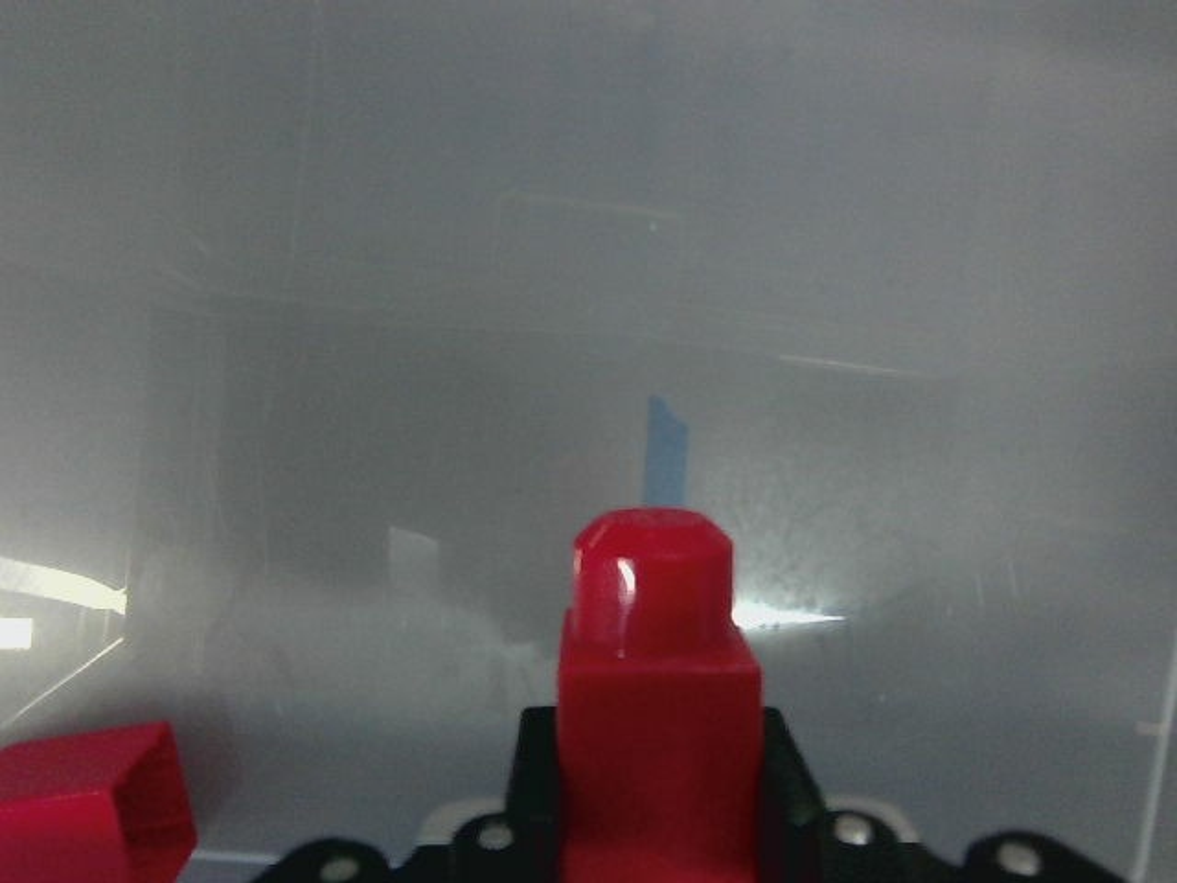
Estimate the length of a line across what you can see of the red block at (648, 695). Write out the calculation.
Physical size ≈ 3.2 cm
Edges: (559, 695), (760, 695)
Size in pixels = 760 - 559 = 201 px
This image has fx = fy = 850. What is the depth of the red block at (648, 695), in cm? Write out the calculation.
Distance = focal length × physical size / size in pixels = 850 × 3.2 / 201 = 13.5 cm
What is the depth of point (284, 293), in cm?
19.1
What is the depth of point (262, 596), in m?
0.196
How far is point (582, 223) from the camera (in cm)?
19.5
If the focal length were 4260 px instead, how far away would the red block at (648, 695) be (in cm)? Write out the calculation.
Distance = focal length × physical size / size in pixels = 4260 × 3.2 / 201 = 67.8 cm
